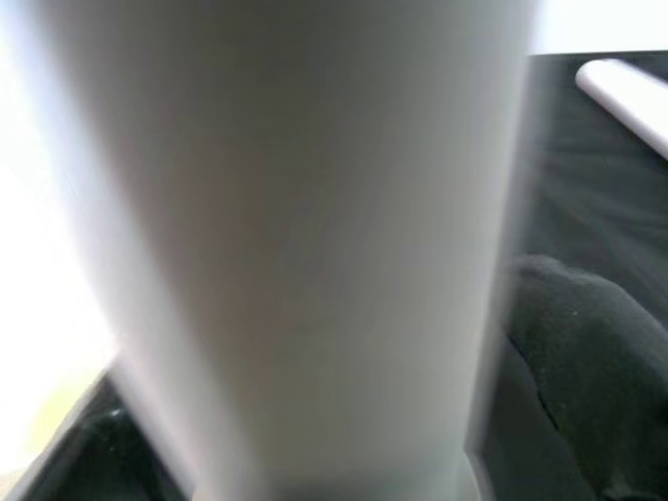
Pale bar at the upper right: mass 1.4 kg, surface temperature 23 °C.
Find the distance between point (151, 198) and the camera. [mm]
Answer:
49 mm.
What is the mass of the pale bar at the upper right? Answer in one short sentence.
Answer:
Its mass is 1.4 kg.
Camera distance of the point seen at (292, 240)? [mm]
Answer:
48 mm.
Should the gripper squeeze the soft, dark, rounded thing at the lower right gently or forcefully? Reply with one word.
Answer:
Gently
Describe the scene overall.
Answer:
A large, blurry grey shape very close to the camera fills the middle of the view. Behind it on the right are dark, fabric-like surfaces with a pale, rounded bar at the top, and the left side is washed out by bright light.
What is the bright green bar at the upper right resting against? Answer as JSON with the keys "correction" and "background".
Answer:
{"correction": "the bar is pale, whitish, not bright green", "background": "a dark surface"}
